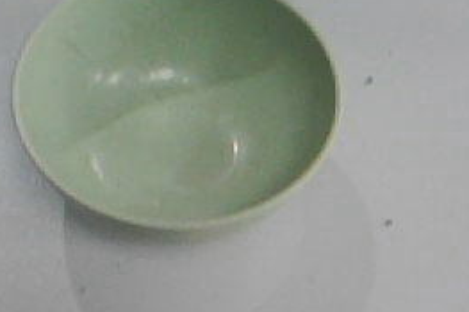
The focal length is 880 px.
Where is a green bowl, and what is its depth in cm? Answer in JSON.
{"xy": [177, 88], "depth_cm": 43.8}
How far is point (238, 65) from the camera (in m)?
0.42
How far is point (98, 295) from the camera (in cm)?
37.9
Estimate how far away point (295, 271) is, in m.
0.39
